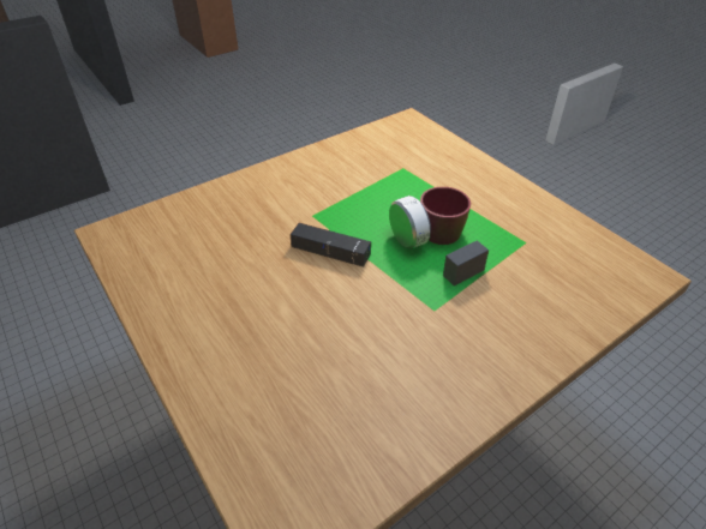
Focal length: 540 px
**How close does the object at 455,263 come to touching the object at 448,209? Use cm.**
4.4 cm.

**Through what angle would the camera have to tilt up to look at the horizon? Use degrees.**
44 deg.

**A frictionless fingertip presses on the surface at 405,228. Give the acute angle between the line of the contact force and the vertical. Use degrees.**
89 deg.

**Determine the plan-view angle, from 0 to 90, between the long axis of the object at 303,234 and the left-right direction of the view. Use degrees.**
22 deg.

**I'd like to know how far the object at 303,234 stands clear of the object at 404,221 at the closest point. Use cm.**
5.5 cm.

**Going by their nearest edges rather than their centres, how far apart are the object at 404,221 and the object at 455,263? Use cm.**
5.6 cm.

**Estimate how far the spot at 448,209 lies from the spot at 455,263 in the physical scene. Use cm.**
16.3 cm.

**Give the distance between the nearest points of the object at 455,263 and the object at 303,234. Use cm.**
12.7 cm.

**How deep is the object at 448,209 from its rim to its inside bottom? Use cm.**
6.7 cm.

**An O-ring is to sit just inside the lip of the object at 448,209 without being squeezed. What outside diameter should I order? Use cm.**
7.9 cm.

